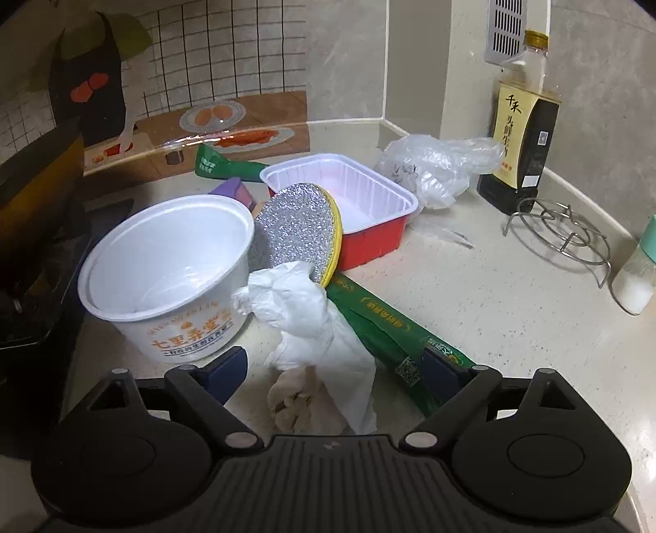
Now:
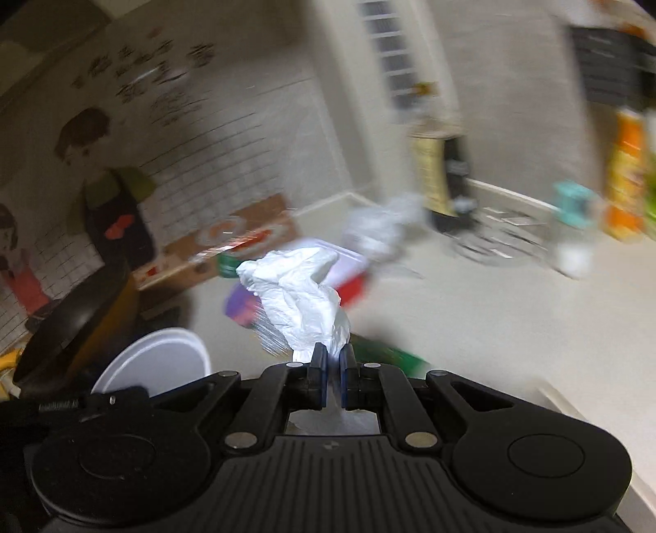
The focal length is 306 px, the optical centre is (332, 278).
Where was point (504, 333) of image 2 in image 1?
[570, 359]
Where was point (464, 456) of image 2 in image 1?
on the gripper
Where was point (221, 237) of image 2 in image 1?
[210, 124]
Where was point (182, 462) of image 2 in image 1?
on the gripper
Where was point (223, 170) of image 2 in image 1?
[241, 43]
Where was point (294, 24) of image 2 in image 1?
out of view
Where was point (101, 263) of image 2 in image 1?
[51, 128]
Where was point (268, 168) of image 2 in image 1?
[298, 58]
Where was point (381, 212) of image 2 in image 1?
[450, 149]
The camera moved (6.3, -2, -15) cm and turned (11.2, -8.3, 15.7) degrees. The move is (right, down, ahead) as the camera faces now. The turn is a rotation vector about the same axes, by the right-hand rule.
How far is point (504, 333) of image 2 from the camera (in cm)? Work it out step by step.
In image 1: (570, 359)
Lens distortion: too large to triangulate
Depth by eye: about 31.4 cm
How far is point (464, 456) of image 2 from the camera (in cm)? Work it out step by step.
In image 1: it moves with the camera, so can't triangulate
Depth by eye: about 4.9 cm
